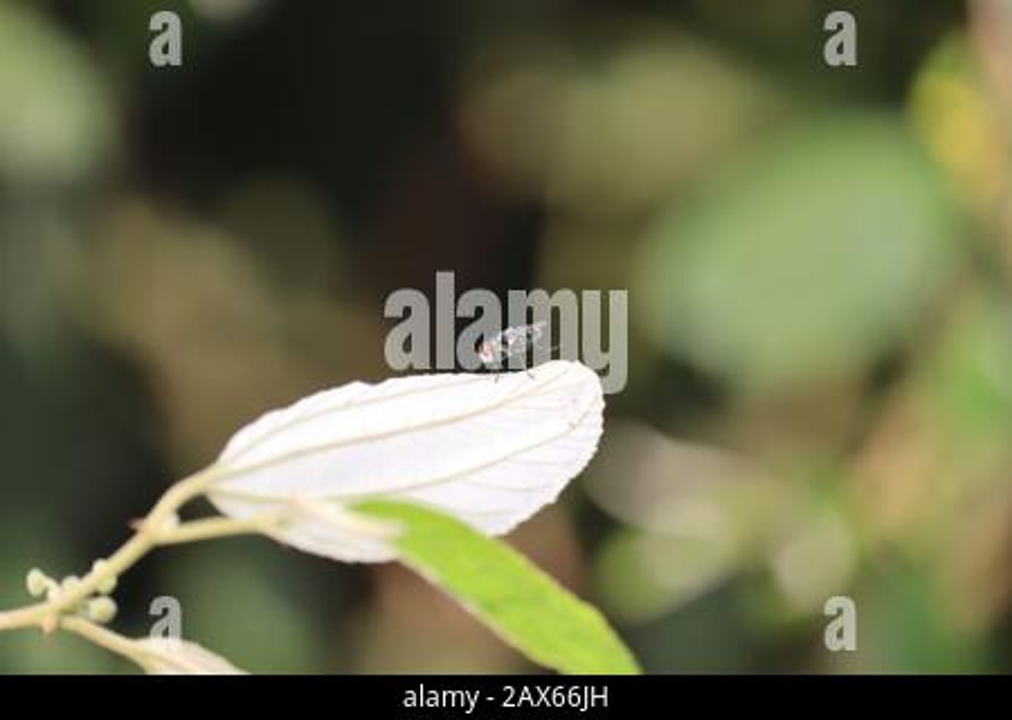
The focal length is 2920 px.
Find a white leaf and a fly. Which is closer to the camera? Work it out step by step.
White leaf: pixel (412, 455), depth ≈ 25.8 cm
Fly: pixel (509, 343), depth ≈ 32.6 cm
Compare the depths: 25.8 < 32.6
Closer to the camera: white leaf
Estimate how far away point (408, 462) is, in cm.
25.8
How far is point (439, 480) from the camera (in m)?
0.259
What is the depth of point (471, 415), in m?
0.262
